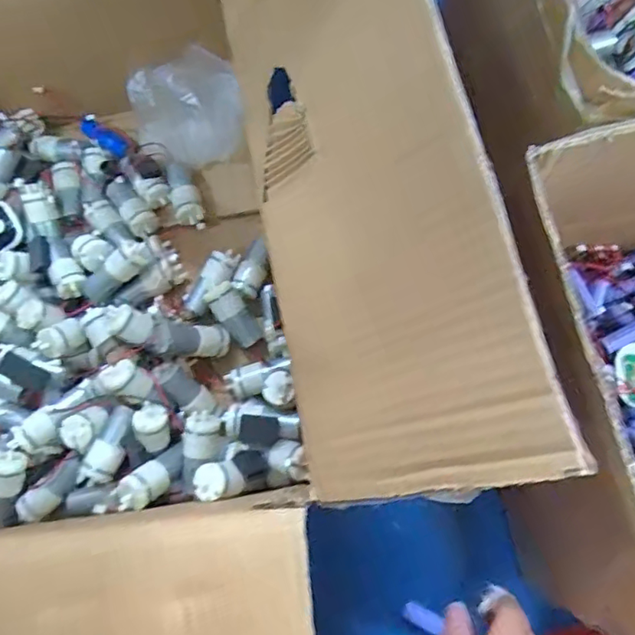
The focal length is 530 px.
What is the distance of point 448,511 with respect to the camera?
1.504 feet

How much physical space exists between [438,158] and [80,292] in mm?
365

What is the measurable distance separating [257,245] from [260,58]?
0.162m

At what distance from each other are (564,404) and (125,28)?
1.554 feet

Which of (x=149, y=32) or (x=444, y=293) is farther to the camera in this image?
(x=149, y=32)

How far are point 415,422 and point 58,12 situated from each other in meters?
0.447

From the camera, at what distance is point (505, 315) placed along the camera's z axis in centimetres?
23.0

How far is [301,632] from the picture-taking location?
298 mm

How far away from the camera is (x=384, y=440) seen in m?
0.282

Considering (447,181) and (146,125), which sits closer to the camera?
(447,181)

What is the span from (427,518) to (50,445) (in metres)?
0.327

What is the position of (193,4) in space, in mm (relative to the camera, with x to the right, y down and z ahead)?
(-103, -261, 439)

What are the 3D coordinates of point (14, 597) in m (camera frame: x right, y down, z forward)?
(-0.169, 0.156, 0.319)

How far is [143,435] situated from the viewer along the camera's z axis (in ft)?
1.457

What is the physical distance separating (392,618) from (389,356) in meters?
0.295

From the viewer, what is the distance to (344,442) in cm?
29.9

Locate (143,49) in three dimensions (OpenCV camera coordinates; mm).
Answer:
(-162, -250, 496)

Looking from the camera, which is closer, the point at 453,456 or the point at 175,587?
the point at 453,456

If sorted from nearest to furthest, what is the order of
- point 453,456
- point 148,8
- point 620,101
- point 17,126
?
point 453,456 → point 620,101 → point 148,8 → point 17,126

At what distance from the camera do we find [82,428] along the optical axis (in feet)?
1.482

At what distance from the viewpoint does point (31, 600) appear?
1.044 feet

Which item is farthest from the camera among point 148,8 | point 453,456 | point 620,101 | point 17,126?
point 17,126

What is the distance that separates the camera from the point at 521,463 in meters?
0.229
